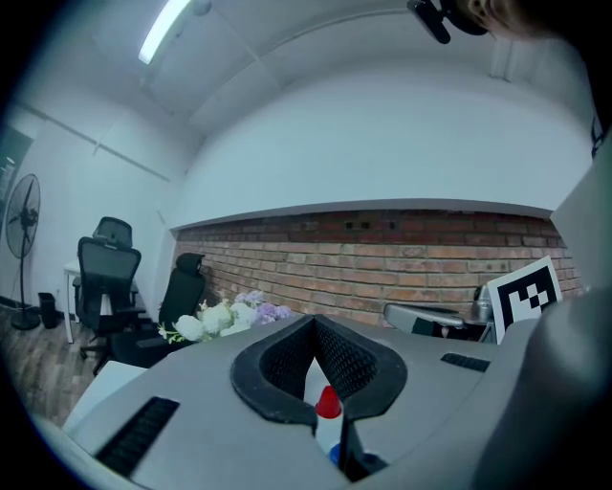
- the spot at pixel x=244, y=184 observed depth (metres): 0.883
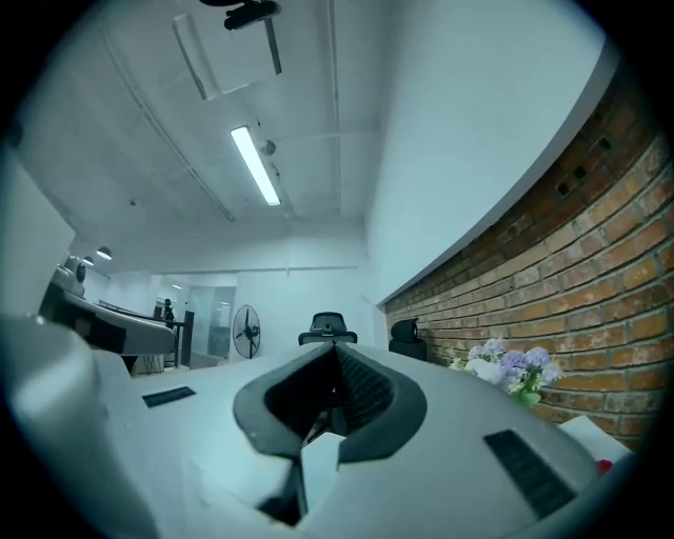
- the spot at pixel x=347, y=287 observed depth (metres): 2.632
